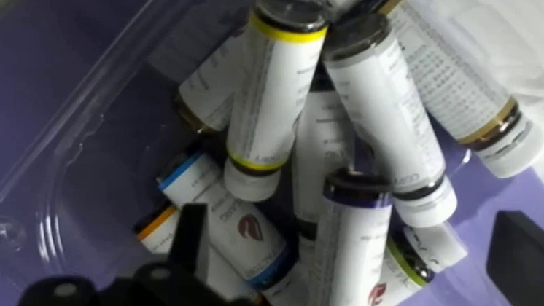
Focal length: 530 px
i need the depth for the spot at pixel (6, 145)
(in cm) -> 24.0 centimeters
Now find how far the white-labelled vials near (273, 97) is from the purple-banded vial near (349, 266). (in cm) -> 6.2 centimeters
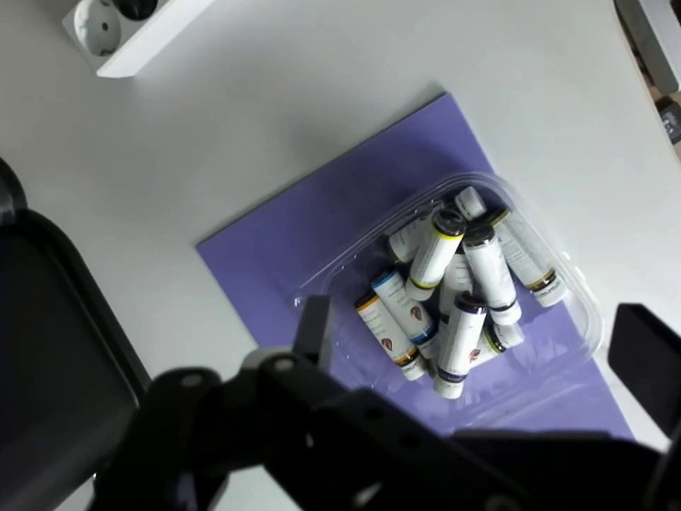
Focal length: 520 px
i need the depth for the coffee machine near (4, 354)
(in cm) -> 44.8 centimeters
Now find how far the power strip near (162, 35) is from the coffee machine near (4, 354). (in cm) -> 28.9 centimeters
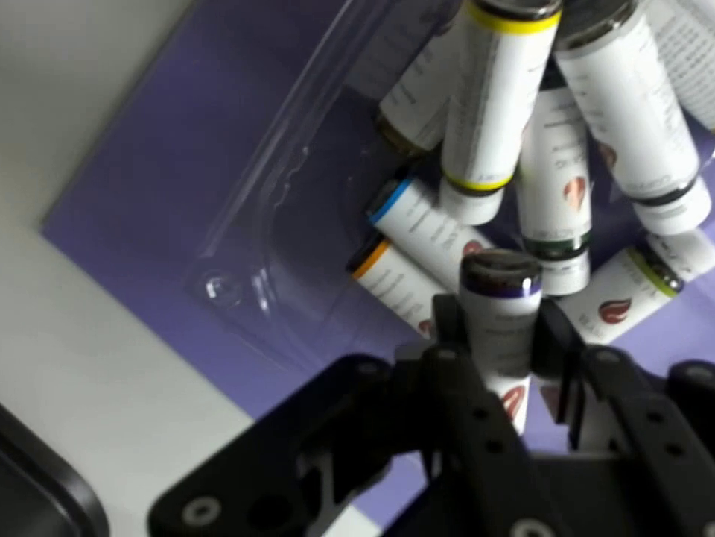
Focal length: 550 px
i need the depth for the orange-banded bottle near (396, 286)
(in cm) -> 20.7 centimeters
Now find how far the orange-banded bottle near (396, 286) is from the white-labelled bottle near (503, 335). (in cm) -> 6.2 centimeters
